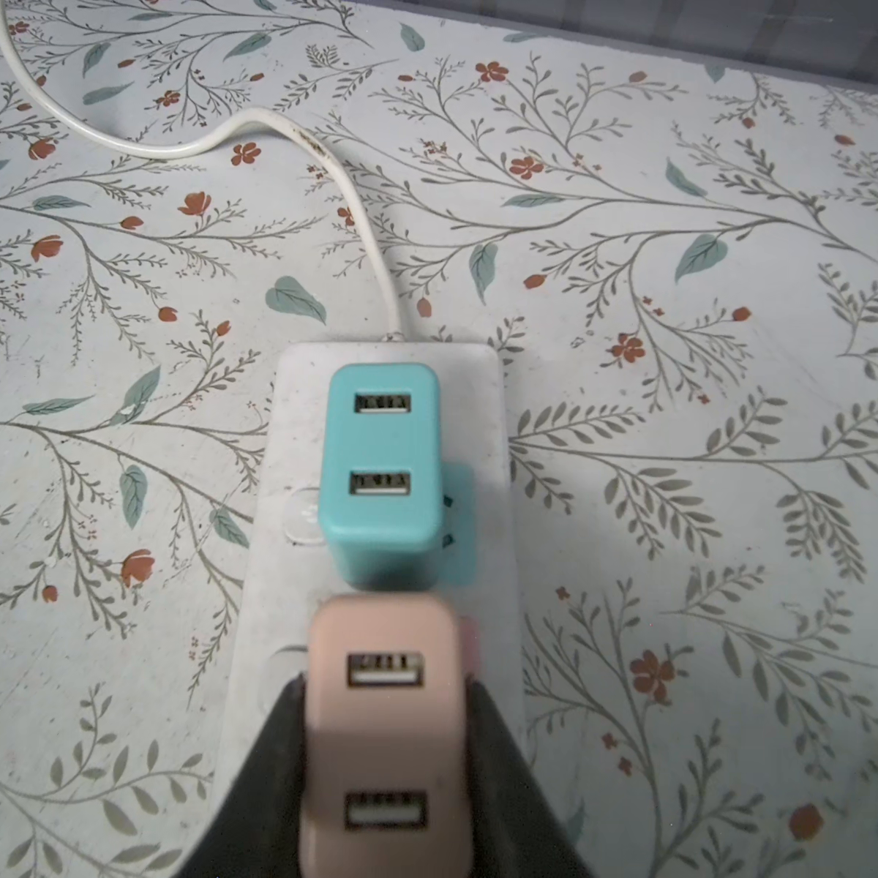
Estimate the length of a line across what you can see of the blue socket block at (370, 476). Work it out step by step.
Real span ~ 2.5 cm
Opposite edges: (321, 476), (441, 476)
Span in the image = 441 - 321 = 120 px
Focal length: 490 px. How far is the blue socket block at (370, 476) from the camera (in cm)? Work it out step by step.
Distance = focal length * real span / span in the image = 490 * 2.5 / 120 = 10.2 cm
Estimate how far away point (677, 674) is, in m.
0.15
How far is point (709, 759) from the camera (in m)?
0.14
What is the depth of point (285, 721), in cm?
7.8
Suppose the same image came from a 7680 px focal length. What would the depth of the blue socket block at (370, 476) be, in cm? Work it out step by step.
Distance = focal length * real span / span in the image = 7680 * 2.5 / 120 = 160.0 cm
